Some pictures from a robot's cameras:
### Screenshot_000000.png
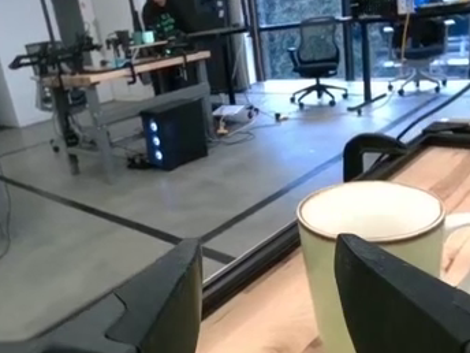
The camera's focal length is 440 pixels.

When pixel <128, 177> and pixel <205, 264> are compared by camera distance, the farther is pixel <128, 177>.
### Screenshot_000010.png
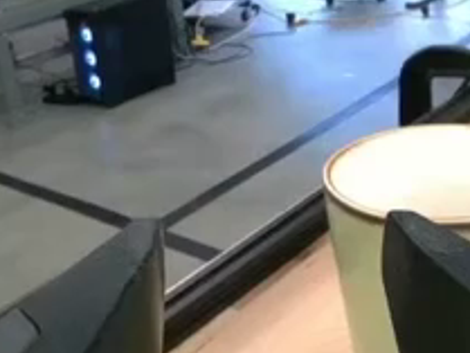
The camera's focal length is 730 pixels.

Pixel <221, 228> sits 2.24 m from the camera.
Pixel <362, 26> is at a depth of 4.17 m.
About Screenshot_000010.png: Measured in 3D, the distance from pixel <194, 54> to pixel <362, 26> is 0.99 m.
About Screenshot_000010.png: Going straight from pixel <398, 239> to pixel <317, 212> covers 0.40 m.
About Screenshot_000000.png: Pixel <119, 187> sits 3.21 m from the camera.
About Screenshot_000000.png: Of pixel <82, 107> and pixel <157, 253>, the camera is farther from pixel <82, 107>.
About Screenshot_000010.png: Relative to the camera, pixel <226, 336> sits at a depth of 0.40 m.
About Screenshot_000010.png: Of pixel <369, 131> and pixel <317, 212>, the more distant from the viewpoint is pixel <369, 131>.
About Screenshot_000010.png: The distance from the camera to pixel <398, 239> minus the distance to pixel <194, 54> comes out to -3.96 m.
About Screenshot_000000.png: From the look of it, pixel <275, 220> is 2.40 m from the camera.
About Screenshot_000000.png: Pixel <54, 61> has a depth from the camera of 3.22 m.
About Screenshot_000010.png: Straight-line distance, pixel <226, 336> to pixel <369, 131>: 2.46 m.
